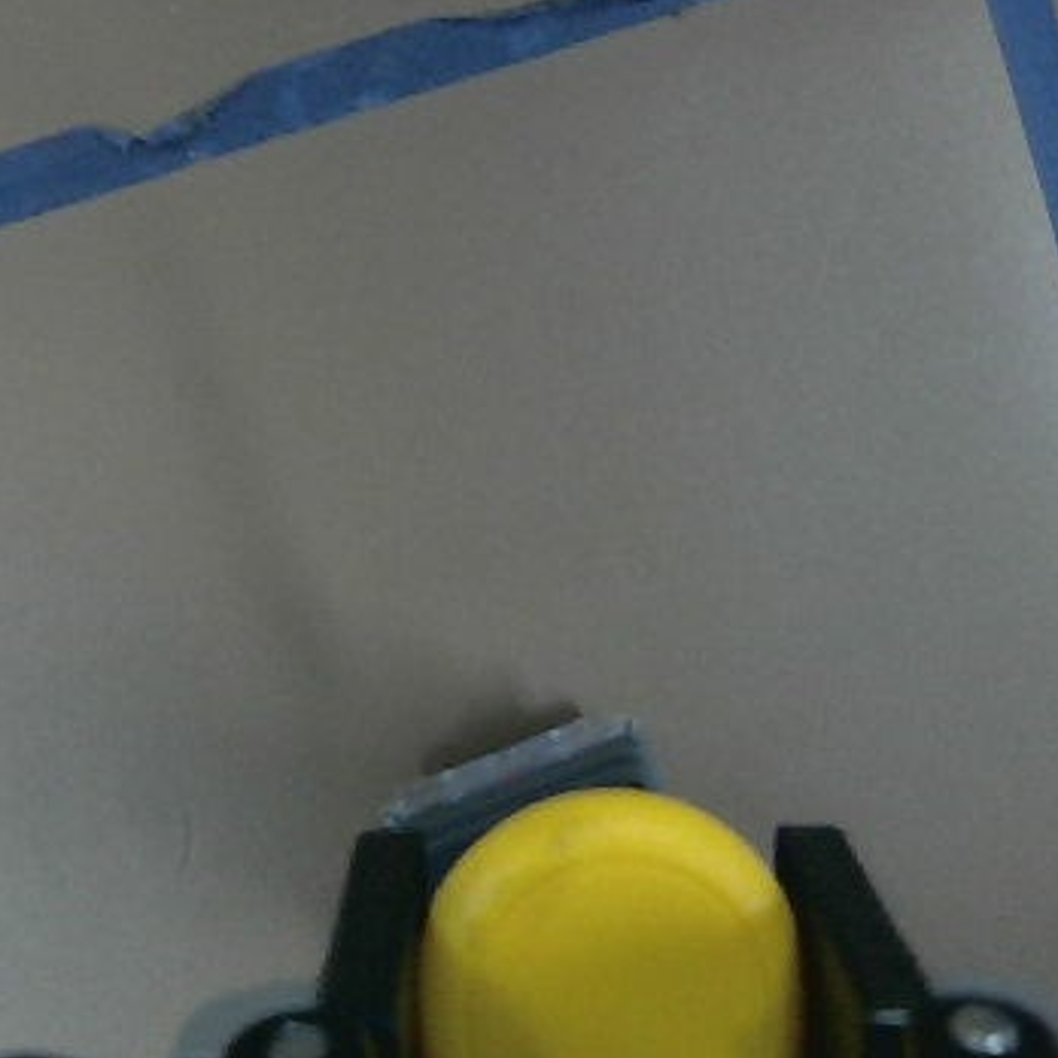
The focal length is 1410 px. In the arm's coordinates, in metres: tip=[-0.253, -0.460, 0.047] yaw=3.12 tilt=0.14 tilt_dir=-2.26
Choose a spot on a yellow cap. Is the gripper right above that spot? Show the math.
Yellow cap: pixel (612, 940)
Going straight down, the gripper lands at: (596, 916)
Error right in the image ≈ -0.002 m
Error up in the image ≈ 0.006 m
Image right, in the arm's axes = (cos(yaw), sin(yaw)) = (cos(3.12), sin(3.12)) = (-1.000, 0.022)
Image up, in the arm's axes = (-sin(yaw), cos(yaw)) = (-0.022, -1.000)
Move = error right × image right + error up × image up = -0.002 × (-1.000, 0.022) + 0.006 × (-0.022, -1.000) = (0.002, -0.006) m
Target = tip + move = (-0.253, -0.460) + (0.002, -0.006) = (-0.251, -0.466) m
Distance to move = √(0.002² + (-0.006)²) = 0.006 m
Lined up (within 0.02 m)? 0.006 < 0.02, so yes
